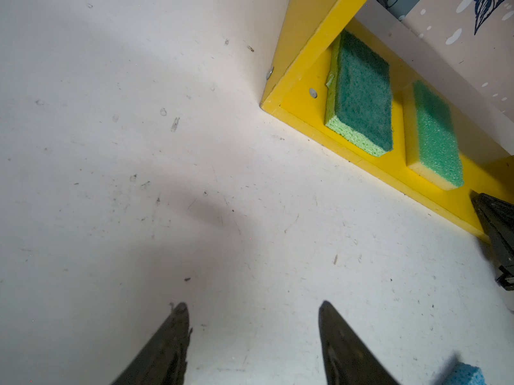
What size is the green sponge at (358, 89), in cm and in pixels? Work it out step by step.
True size ≈ 11.6 cm
Edges: (358, 39), (358, 147)
Size in the image = 147 - 39 = 108 px
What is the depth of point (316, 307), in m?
0.159
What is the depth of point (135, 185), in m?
0.129
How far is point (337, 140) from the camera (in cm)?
20.2
